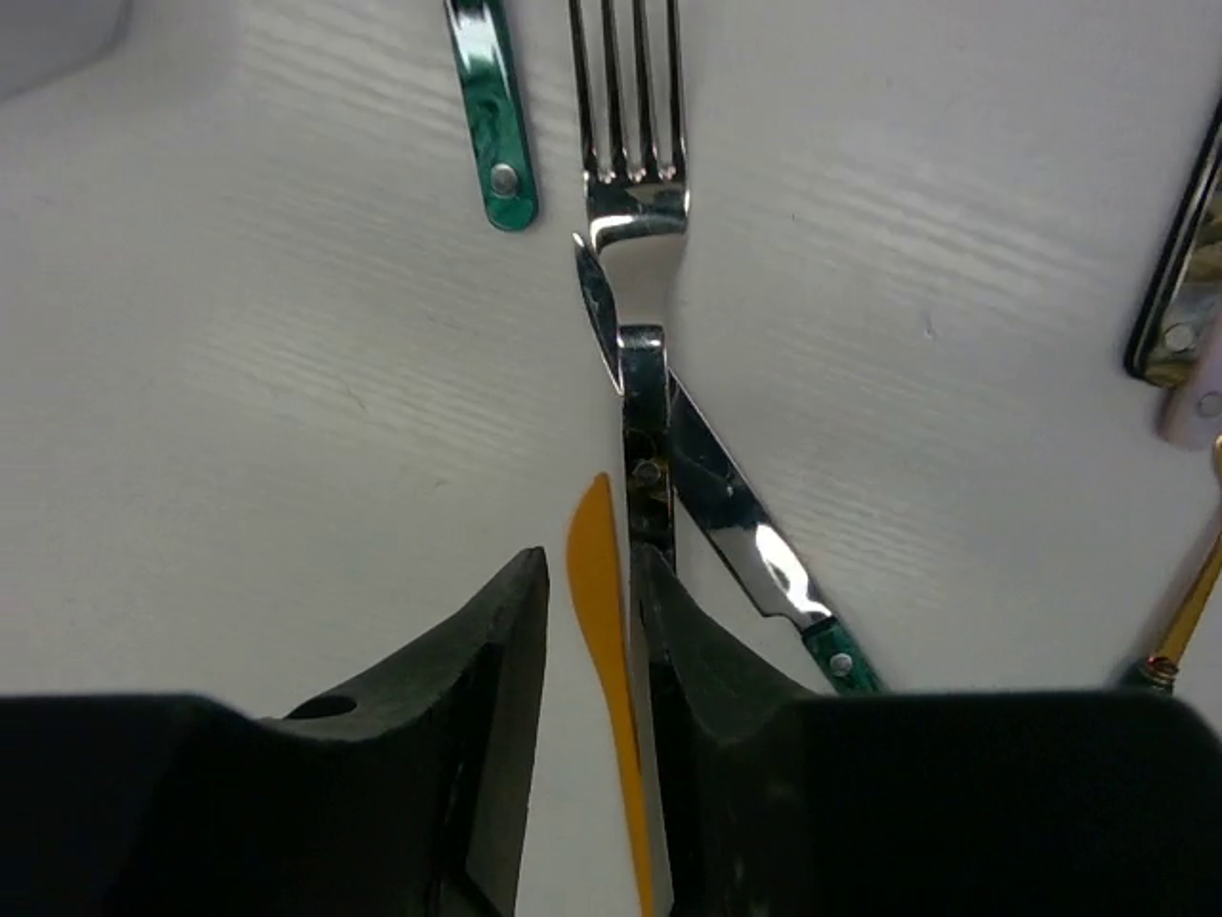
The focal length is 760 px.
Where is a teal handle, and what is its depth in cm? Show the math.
Pixel: (499, 182)
Edge pixels: (467, 118), (522, 108)
Size in pixels = √((522 − 467)² + (118 − 108)²) = 56 px
Actual size ≈ 1.3 cm
Distance from the camera = focal length × actual size / size in pixels = 760 × 1.3 / 56 = 17.6 cm
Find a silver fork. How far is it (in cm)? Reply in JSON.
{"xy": [634, 191], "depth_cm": 17.7}
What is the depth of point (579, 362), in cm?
19.3
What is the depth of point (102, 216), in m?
0.189
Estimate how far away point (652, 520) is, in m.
0.200
